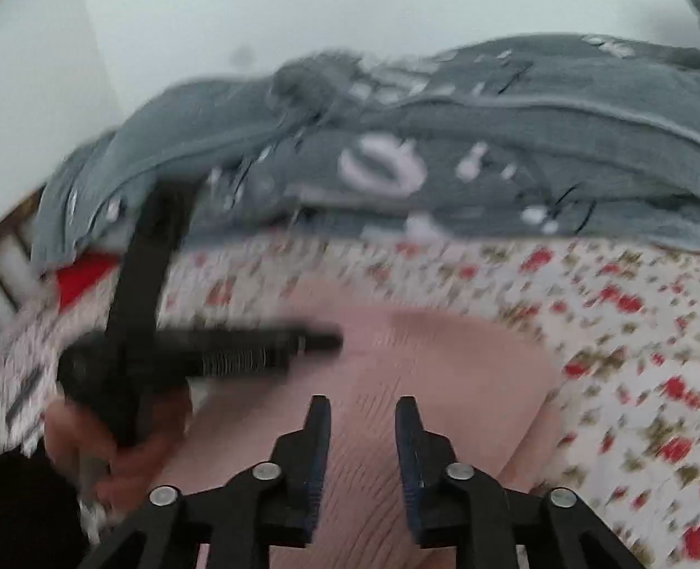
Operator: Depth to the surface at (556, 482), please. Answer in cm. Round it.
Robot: 13 cm
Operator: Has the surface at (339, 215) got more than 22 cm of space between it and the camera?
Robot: Yep
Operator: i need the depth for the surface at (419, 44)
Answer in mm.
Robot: 513 mm
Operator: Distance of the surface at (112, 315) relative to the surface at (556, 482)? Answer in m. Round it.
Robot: 0.23 m
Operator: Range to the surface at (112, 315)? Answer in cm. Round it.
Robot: 13 cm
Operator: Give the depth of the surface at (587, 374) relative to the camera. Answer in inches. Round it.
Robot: 7 in
